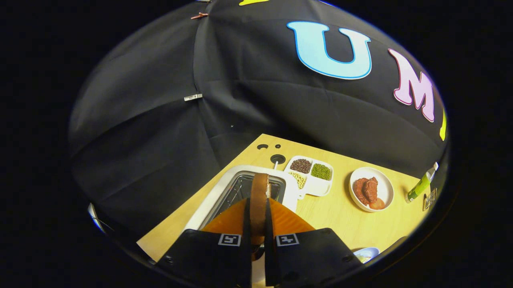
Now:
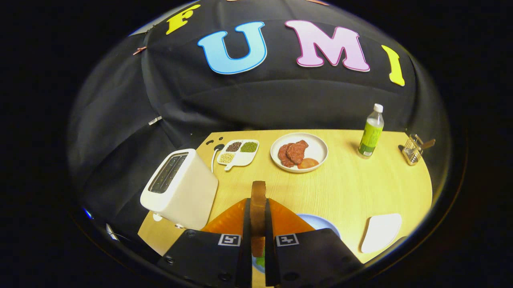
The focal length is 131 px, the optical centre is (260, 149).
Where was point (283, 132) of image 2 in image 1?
[353, 161]
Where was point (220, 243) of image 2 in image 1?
on the gripper
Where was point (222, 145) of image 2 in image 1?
[281, 156]
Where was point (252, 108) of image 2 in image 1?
[329, 122]
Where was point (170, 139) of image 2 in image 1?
[205, 125]
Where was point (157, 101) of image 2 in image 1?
[203, 75]
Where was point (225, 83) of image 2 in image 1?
[308, 81]
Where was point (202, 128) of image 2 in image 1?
[248, 123]
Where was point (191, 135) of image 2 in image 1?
[232, 127]
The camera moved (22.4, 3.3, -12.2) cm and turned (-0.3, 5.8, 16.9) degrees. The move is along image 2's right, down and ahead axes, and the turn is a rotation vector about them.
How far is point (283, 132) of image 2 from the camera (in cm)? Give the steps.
In image 1: (353, 161)
Lens distortion: too large to triangulate
Depth ≈ 61.1 cm
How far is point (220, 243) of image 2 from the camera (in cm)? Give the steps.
In image 1: it moves with the camera, so can't triangulate
Depth ≈ 5.5 cm
